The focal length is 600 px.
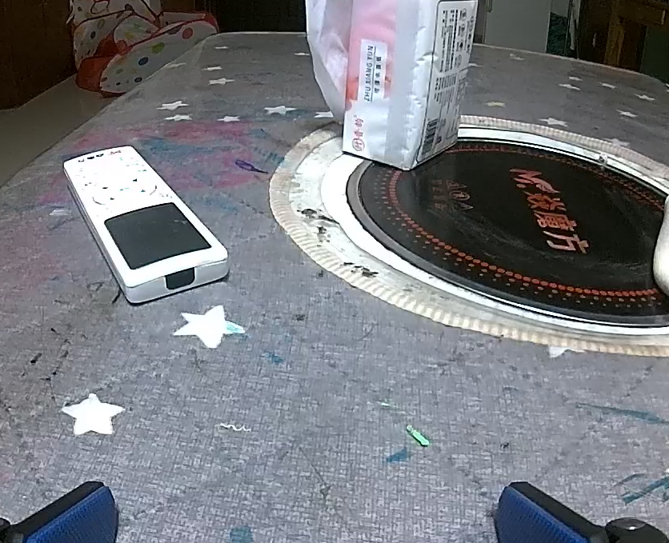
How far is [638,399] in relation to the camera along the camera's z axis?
0.193 m

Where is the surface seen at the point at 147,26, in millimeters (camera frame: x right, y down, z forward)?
(-1095, -1504, 3254)

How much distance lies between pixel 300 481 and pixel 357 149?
0.268 m

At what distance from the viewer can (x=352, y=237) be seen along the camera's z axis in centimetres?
28.9

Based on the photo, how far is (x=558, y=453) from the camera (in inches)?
6.70

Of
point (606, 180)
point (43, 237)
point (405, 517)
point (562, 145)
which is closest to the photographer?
point (405, 517)

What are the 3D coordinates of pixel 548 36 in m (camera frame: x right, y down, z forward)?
(1.633, -1.836, 4.110)

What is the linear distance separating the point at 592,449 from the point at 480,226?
0.530ft

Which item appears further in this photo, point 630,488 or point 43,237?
point 43,237

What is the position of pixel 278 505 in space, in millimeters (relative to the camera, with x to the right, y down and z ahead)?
(-15, 63, 151)

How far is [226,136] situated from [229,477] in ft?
0.983

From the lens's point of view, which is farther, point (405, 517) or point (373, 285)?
point (373, 285)

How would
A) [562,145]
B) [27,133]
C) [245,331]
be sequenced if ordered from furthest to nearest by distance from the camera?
[27,133] > [562,145] > [245,331]

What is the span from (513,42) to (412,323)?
4.417m

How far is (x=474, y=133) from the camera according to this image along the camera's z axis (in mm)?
451

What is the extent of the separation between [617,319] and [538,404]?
0.080 meters

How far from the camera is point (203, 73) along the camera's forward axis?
0.603m

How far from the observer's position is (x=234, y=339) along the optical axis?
21.4 centimetres

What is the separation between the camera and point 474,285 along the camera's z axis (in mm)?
258

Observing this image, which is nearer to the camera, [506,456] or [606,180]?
[506,456]

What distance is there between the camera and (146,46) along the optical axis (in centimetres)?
299.5

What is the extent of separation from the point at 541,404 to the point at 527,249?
0.121 metres

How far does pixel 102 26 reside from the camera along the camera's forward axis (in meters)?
3.456
